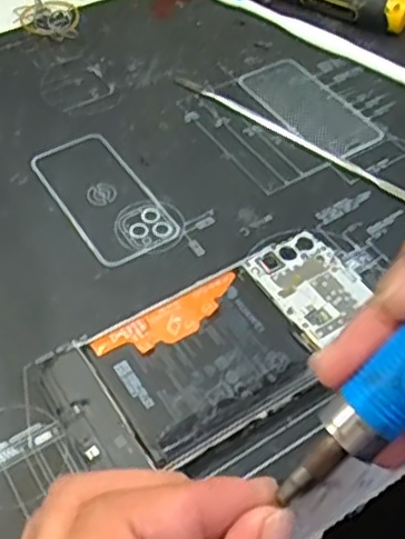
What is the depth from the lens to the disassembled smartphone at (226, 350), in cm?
32.8
